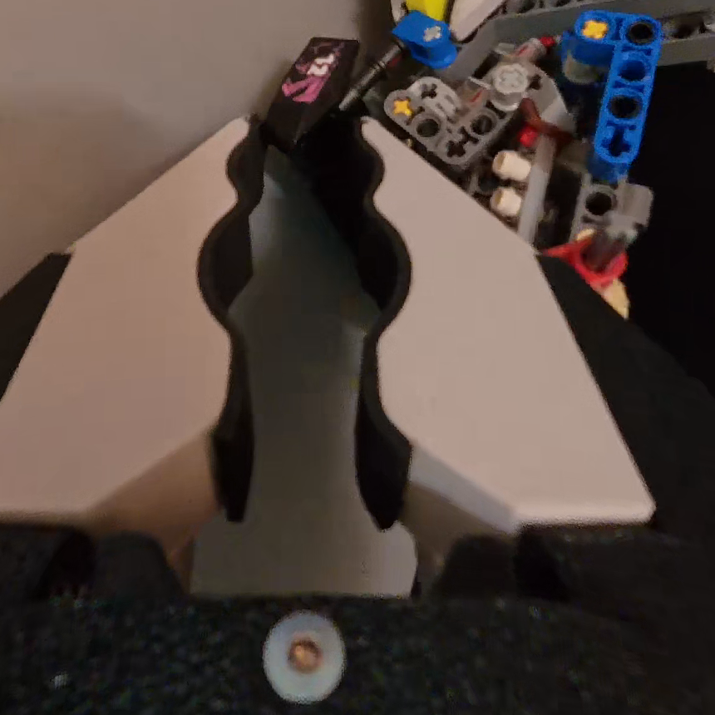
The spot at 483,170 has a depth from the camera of 13.6 centimetres.
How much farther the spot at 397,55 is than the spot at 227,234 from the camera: 4.0 centimetres.
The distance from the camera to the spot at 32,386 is 7.7 centimetres.
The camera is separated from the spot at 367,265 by 11.0 centimetres.
